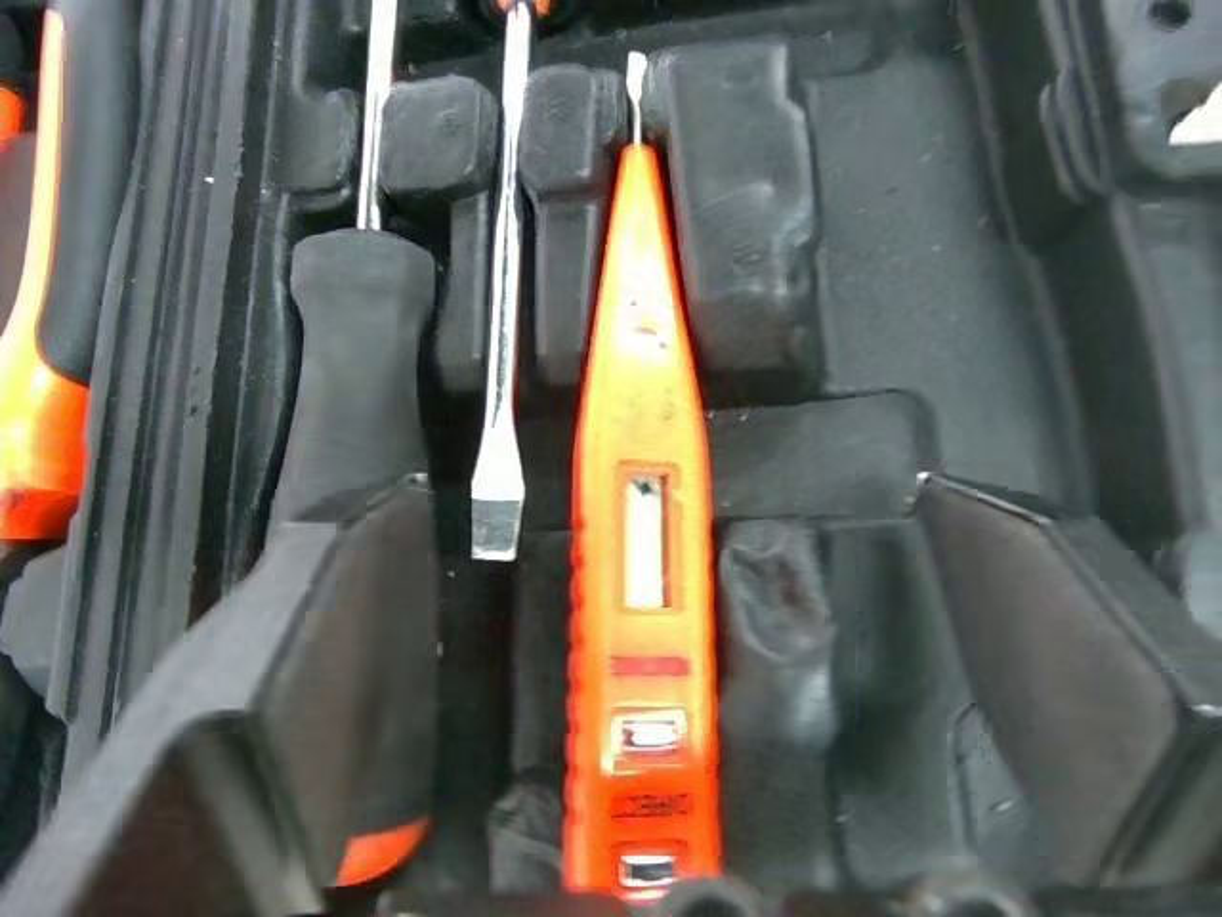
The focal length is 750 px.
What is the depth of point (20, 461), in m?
0.11
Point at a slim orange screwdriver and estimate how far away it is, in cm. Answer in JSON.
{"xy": [642, 535], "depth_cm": 9.9}
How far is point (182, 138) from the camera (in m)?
0.12
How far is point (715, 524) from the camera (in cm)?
10.6
